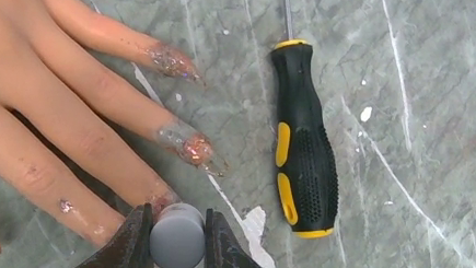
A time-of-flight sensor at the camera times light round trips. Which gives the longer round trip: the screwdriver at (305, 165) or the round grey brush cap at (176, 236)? the screwdriver
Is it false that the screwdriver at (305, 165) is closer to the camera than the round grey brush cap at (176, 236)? yes
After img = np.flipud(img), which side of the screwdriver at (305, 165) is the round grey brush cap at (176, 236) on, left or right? left
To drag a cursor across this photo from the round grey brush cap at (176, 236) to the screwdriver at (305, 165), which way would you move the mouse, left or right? right
